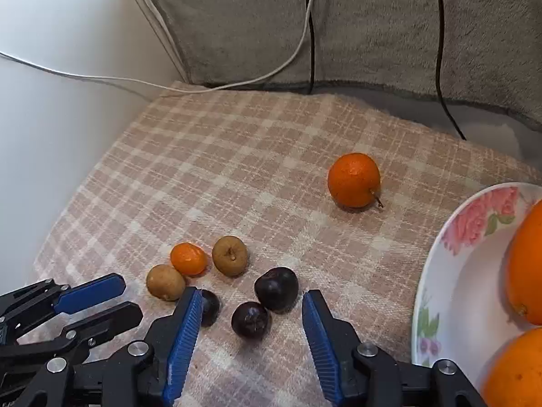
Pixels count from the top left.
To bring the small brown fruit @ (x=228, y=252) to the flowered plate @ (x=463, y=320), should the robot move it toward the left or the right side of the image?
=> right
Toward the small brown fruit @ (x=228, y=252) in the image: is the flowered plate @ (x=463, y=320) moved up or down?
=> up
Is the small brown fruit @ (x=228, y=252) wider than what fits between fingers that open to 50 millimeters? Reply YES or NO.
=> NO
